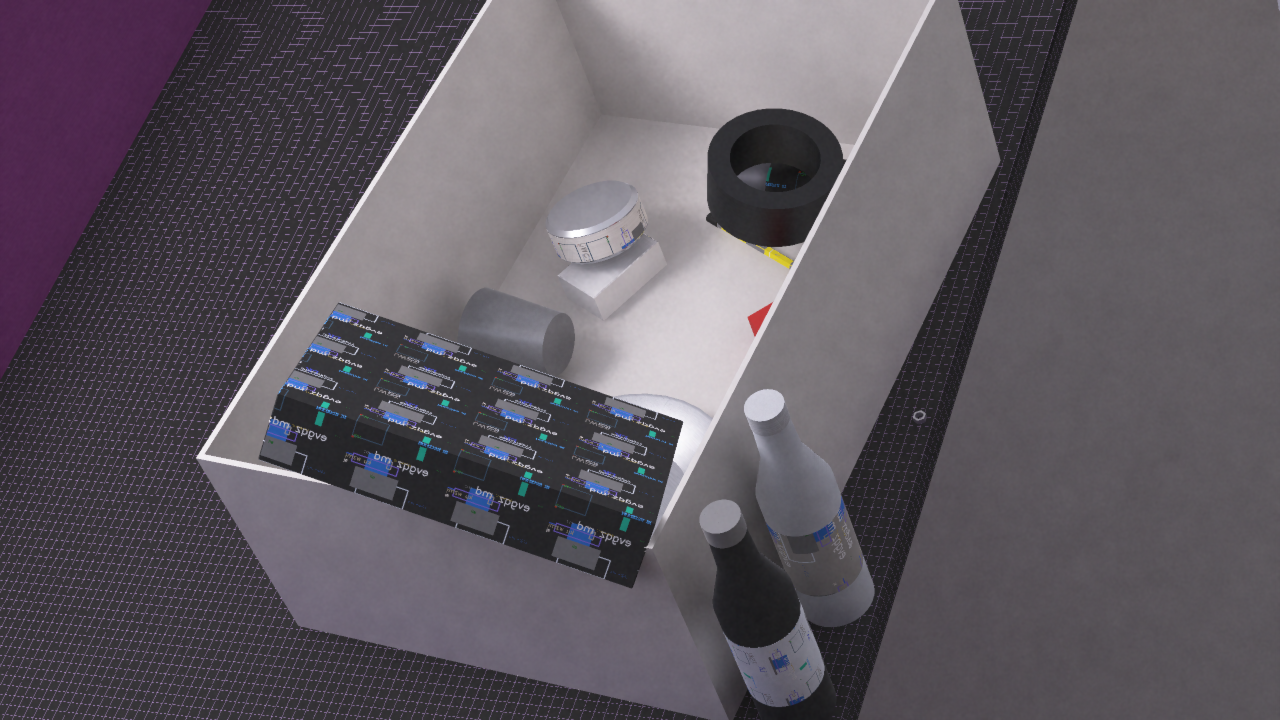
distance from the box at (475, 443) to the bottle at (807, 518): 0.26 m.
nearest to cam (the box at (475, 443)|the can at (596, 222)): The box.
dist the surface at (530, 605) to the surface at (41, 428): 0.65 m.
